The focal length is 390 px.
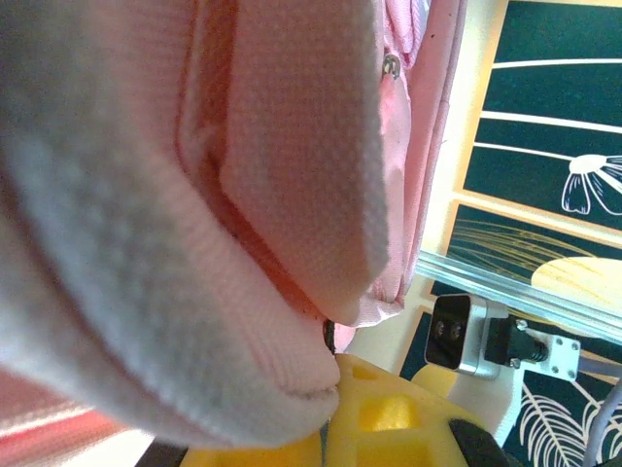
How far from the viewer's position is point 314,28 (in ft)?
0.20

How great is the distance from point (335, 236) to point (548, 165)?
0.53 m

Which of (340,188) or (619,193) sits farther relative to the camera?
(619,193)

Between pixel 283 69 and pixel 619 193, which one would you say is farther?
pixel 619 193

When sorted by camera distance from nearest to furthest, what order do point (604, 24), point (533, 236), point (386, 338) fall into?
point (604, 24), point (533, 236), point (386, 338)

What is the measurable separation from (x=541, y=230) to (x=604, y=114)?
9.72 inches

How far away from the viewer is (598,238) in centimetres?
56.8

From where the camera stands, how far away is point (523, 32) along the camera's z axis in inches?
14.52

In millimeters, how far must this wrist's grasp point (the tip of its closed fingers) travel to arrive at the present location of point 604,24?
414

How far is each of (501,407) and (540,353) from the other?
3.3 cm

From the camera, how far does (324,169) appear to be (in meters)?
0.07

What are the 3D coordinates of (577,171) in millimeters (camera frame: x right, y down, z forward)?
(340, -81, 481)

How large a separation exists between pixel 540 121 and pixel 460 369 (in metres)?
0.37

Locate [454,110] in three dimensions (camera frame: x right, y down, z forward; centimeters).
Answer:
(18.4, -15.9, 48.5)

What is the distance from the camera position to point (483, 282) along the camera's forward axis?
2.658 ft

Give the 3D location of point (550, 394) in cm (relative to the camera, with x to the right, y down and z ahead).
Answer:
(45.8, 30.1, 72.2)

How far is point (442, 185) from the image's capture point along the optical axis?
2.068 ft

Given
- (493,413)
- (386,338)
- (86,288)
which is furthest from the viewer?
(386,338)

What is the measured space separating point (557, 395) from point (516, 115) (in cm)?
56.5

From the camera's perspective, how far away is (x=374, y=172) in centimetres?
6.5

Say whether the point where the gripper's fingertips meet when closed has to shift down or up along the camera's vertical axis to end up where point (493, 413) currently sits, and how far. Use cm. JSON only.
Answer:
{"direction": "down", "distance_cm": 5.2}

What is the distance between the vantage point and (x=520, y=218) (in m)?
0.61

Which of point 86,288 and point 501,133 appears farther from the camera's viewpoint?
point 501,133

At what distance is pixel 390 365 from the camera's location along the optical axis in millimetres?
792

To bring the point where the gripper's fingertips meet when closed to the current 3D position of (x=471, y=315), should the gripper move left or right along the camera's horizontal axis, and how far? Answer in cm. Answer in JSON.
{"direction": "right", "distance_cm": 8.4}

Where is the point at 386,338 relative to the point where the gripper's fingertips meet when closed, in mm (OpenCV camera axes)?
(163, 183, 724)

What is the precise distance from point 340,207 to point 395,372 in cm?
79.0
